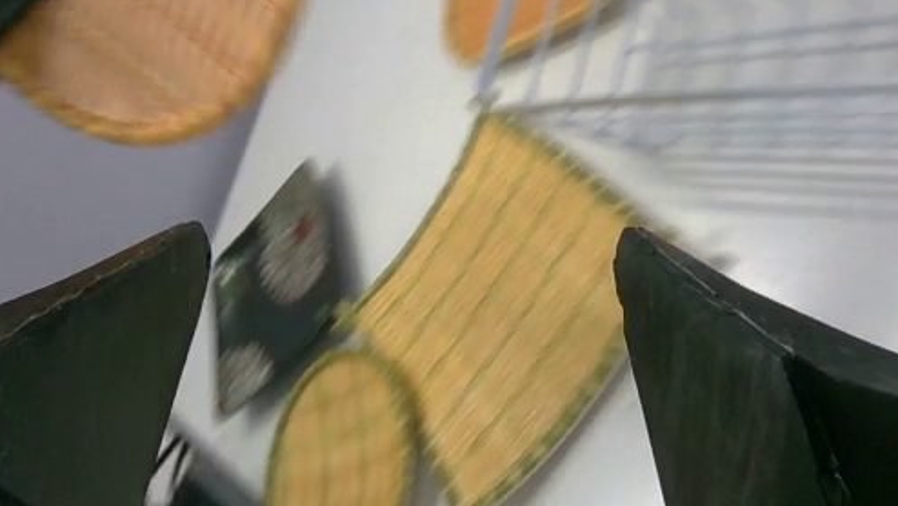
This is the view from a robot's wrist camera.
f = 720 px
Question: fingertips to the yellow square plate near 502,303, forward component along the gripper's pointing direction only?
Answer: Still 148 millimetres.

Question: How far to the left or right of where the gripper is pointing is the yellow square plate near 502,303?
Answer: Probably 49 millimetres right.

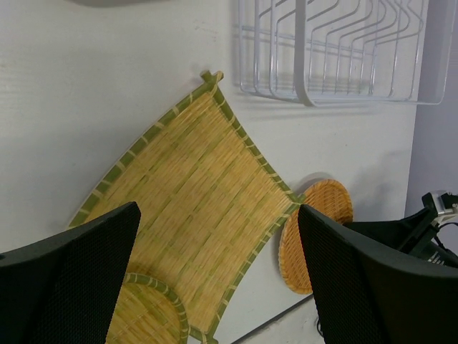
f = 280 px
Question: fingertips to the rack near 343,50, forward component along the gripper's pointing direction only?
Answer: Still 327 millimetres.

Question: How far to the left or right of where the gripper is pointing is the rack near 343,50?
Answer: Probably 175 millimetres right.

